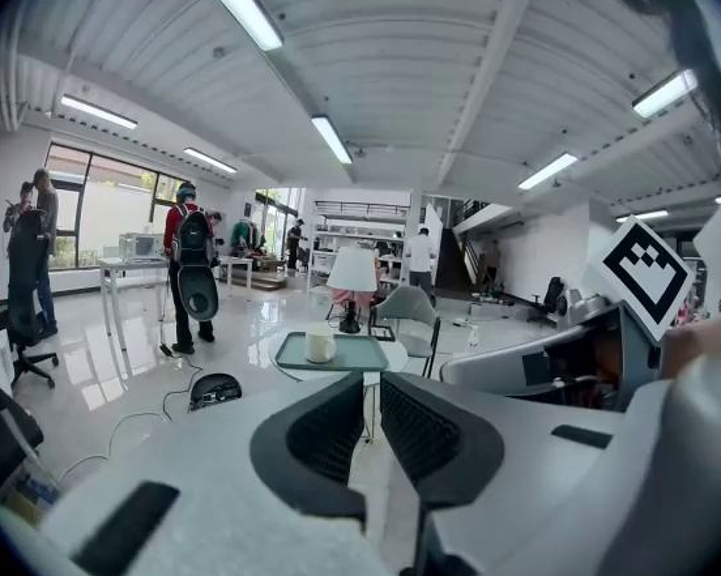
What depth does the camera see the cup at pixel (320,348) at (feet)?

1.8 ft

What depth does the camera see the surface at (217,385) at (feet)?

3.5 ft

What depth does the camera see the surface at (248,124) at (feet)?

7.4 ft

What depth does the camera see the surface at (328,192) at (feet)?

16.2 ft

